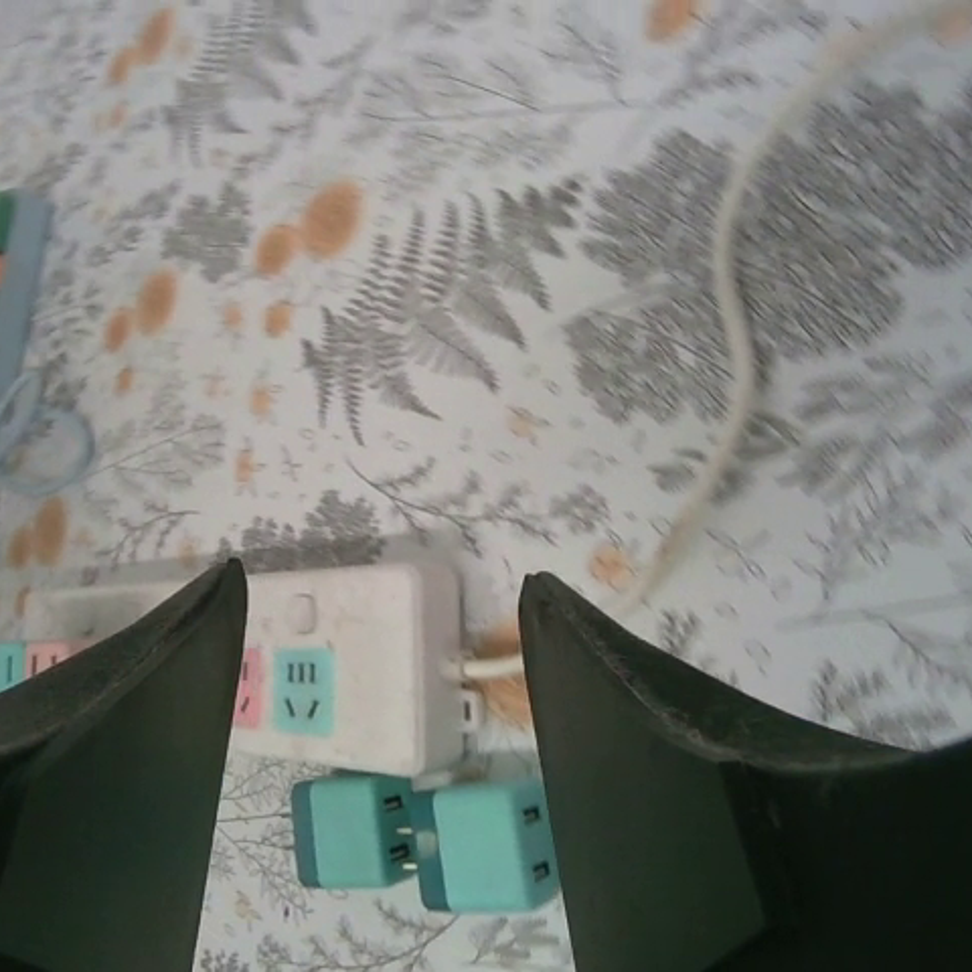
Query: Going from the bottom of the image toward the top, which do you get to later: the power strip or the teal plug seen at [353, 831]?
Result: The power strip.
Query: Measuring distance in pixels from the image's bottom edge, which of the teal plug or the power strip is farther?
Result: The power strip.
